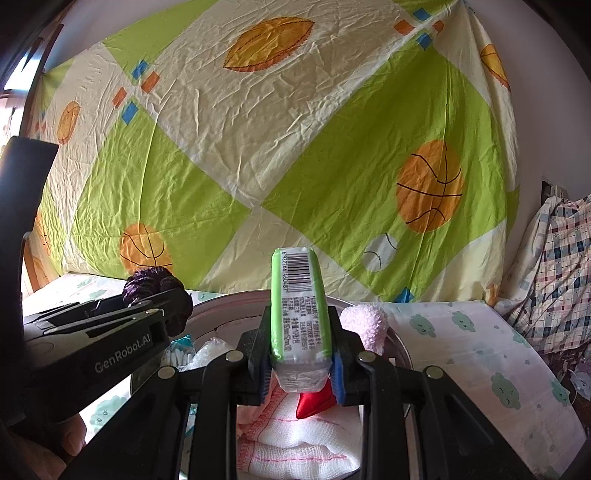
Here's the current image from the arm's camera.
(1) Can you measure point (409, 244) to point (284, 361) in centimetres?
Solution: About 35 cm apart.
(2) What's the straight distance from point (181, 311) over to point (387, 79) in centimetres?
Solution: 41 cm
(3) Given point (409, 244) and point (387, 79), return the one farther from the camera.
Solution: That's point (409, 244).
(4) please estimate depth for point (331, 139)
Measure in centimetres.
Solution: The camera is 31 cm from point (331, 139).
